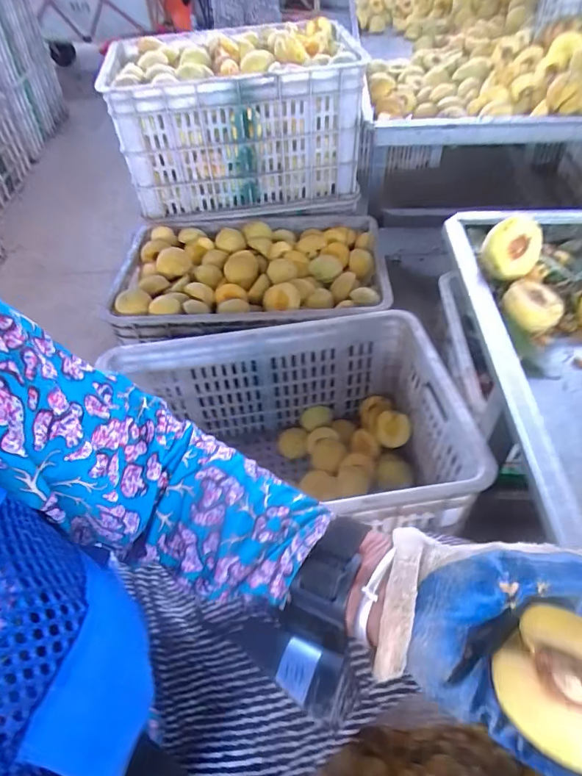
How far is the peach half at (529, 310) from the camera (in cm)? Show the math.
Opposite edges: (507, 288), (558, 325)
True size: about 7.3 cm
Apparent size = sqrt((558 - 507)^2 + (325 - 288)^2) = 63 px
Focal length: about 460 px
Depth = focal length * true size / apparent size = 460 * 7.3 / 63 = 53.3 cm
